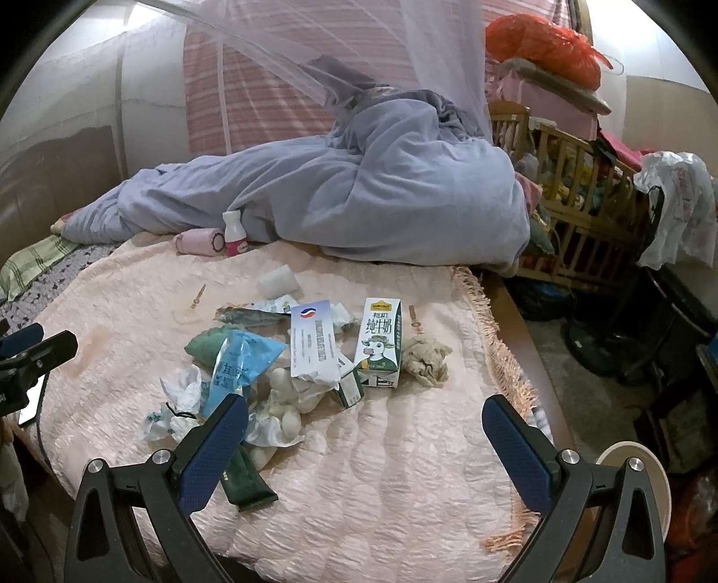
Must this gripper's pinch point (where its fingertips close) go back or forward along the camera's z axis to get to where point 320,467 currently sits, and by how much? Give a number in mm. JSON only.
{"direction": "forward", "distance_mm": 93}

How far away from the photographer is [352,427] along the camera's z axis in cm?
25.9

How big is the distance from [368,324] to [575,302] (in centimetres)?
118.1

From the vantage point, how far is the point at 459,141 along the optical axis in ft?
1.493

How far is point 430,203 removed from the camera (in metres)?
0.360

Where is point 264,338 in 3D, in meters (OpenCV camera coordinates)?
(-0.102, 0.022, 0.280)

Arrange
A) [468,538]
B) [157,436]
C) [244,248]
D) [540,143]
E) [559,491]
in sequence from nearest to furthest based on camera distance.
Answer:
[559,491], [468,538], [157,436], [244,248], [540,143]

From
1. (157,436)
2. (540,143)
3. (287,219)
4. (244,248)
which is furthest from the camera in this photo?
(540,143)

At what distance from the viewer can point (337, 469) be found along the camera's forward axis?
220 millimetres

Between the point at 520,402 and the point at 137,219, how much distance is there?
100.8 cm

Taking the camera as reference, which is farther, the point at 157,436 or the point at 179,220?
the point at 179,220

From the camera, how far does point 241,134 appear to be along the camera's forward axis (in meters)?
1.176

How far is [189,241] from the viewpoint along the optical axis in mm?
548

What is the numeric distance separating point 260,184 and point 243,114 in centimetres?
115.4

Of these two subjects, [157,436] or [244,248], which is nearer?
[157,436]

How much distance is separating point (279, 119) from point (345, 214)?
1.276 m

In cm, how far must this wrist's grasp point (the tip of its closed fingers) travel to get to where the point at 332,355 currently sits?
12.7

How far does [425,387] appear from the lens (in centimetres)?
29.0

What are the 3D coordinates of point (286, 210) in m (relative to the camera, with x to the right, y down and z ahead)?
(-0.136, -0.197, 0.470)

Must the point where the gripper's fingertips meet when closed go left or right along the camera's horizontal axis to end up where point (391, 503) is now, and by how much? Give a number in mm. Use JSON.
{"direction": "right", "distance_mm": 24}

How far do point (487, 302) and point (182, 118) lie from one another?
191.2cm

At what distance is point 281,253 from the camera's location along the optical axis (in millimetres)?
519

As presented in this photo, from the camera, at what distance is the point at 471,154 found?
0.408m

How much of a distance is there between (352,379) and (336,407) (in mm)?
42

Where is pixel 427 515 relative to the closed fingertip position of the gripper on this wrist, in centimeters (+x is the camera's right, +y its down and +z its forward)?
(5.4, 12.6, 5.1)

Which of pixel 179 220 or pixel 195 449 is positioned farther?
pixel 179 220

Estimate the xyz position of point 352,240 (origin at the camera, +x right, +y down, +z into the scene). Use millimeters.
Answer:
(-13, -124, 434)
